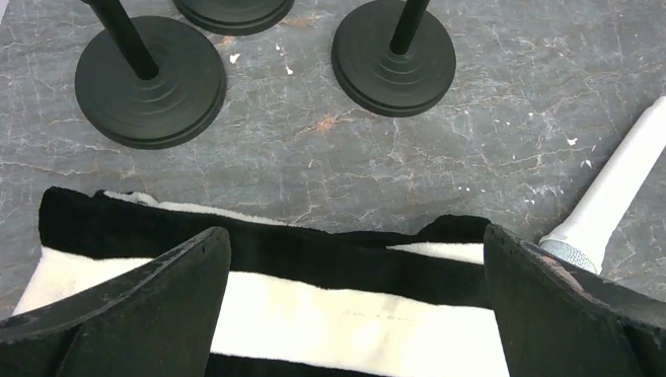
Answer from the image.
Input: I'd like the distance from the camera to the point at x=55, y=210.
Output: 28.6 centimetres
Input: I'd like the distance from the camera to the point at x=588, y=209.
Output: 34.3 centimetres
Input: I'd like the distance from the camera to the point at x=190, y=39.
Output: 36.0 centimetres
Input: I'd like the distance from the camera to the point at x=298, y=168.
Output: 35.9 centimetres
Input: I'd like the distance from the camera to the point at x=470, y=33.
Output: 40.9 centimetres
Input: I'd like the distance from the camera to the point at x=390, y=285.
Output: 30.6 centimetres
